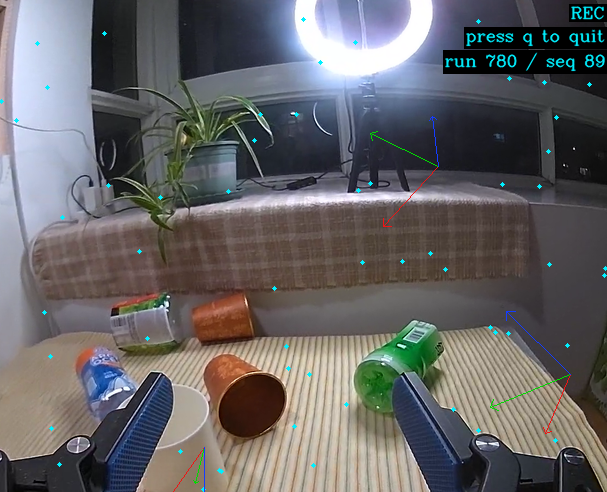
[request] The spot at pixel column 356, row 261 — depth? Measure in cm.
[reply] roughly 48.9 centimeters
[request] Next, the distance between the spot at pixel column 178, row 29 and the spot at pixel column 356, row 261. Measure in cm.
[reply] roughly 121.2 centimeters
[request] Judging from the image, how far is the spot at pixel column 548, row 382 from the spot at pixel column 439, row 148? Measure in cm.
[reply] roughly 105.7 centimeters
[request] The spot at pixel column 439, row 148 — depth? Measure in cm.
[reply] roughly 118.0 centimeters
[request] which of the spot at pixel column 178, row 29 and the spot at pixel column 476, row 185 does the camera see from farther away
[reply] the spot at pixel column 178, row 29
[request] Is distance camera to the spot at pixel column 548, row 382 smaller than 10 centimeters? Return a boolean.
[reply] false
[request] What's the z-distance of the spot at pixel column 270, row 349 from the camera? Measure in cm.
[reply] roughly 45.1 centimeters
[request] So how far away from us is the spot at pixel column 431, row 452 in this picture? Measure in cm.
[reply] roughly 7.4 centimeters
